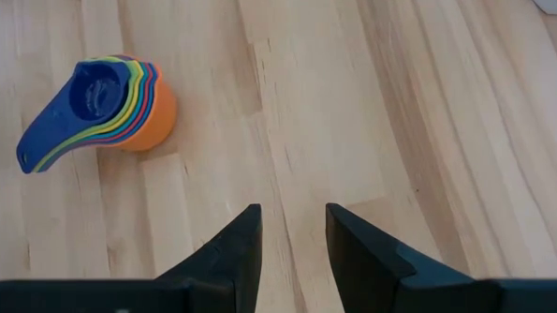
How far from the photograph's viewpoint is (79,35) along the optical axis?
34.4 centimetres

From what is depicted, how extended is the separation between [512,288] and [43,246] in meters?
0.396

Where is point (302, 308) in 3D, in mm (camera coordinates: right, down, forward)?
(21, 134, 264)

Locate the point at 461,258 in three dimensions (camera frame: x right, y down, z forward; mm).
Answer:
(152, 85, 254)

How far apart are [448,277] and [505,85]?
28.1cm

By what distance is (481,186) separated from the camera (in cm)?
26.1

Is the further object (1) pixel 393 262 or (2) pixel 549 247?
(2) pixel 549 247

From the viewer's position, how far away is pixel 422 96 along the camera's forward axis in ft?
0.916

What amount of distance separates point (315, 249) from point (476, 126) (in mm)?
178

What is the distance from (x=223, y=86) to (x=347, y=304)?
262 mm

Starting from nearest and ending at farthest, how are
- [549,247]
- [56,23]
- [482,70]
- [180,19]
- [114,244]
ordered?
[549,247]
[482,70]
[114,244]
[180,19]
[56,23]

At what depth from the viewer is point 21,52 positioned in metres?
0.353

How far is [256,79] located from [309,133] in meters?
0.077

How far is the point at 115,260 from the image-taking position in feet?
0.964

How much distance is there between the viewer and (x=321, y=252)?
26.9cm

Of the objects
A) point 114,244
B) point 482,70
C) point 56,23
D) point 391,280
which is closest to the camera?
point 391,280

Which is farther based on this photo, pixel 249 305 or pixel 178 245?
pixel 178 245

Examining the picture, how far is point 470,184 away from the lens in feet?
0.860

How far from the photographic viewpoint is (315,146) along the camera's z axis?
28.5 centimetres

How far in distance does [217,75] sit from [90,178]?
17.4 centimetres

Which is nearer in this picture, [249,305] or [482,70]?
[249,305]

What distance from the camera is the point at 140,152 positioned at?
0.309 metres

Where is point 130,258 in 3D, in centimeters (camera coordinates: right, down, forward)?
(-14.7, 10.1, 29.2)
